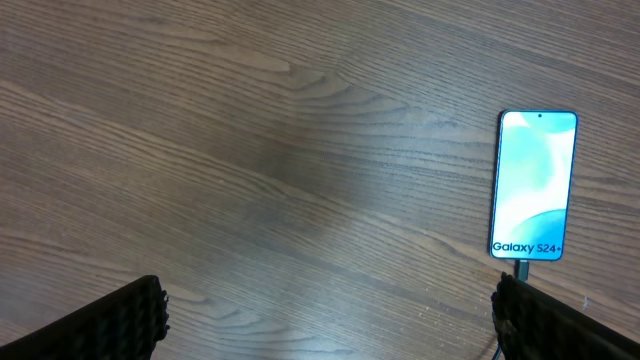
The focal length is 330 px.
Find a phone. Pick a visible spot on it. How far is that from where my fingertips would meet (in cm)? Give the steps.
Where the fingertips would meet: at (317, 295), depth ≈ 9.5 cm
Phone: at (536, 139), depth ≈ 33.0 cm
Ahead = object depth − fingertip depth = 33.0 − 9.5 = 23.5 cm
Right of the fingertips ≈ 22.2 cm
Down from the fingertips ≈ -7.6 cm
Total distance = √(ahead² + right² + down²) = √(23.5² + 22.2² + (-7.6)²) = 33.2 cm
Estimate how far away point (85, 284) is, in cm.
39.0
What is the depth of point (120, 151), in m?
0.368
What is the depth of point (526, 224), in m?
0.341
